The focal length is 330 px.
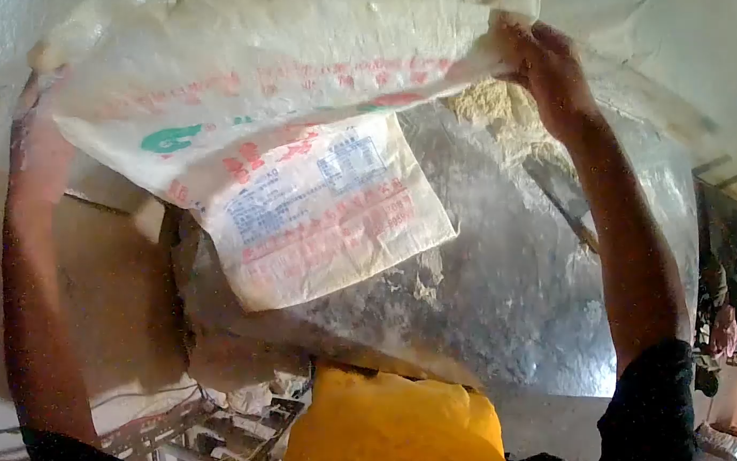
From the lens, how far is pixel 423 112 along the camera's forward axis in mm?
720

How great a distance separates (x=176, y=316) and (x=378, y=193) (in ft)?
2.219

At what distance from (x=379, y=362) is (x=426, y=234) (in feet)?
0.876

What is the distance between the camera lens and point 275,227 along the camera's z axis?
26.59 inches

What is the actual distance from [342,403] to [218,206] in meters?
0.434

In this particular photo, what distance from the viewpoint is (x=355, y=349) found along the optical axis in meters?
0.615

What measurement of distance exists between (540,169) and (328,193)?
0.486 meters

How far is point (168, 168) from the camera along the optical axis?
0.377m

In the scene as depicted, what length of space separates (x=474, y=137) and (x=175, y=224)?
832mm

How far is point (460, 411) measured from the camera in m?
0.398

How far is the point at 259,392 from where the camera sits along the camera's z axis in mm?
996

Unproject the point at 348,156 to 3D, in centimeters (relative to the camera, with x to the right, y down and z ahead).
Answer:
(-4.2, -15.7, 68.0)

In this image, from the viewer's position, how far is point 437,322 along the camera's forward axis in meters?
0.616

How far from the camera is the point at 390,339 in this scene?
61.5cm

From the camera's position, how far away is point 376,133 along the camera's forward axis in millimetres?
682

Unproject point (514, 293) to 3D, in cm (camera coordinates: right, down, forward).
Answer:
(30.0, 12.6, 62.1)

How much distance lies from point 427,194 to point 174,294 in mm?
746

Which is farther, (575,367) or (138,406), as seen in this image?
(138,406)

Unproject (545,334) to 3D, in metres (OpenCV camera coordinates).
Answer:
(0.373, 0.212, 0.593)
